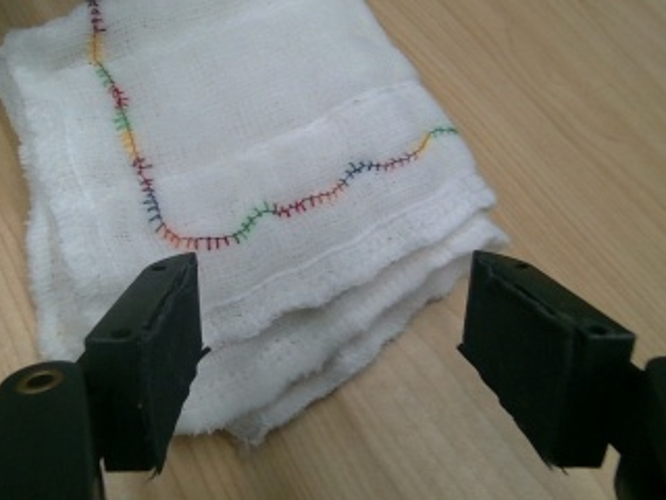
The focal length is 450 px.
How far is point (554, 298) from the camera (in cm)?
7.5
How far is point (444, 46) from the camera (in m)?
0.213
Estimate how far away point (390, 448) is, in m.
0.134
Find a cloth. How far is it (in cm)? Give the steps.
Location: (238, 134)
Endpoints: (28, 247), (474, 163)
Span in the image = sqrt((474 - 28)**2 + (247 - 163)**2) = 454 px
True span ~ 14.2 cm
Distance from the camera = focal length * true span / span in the image = 450 * 14.2 / 454 = 14.1 cm
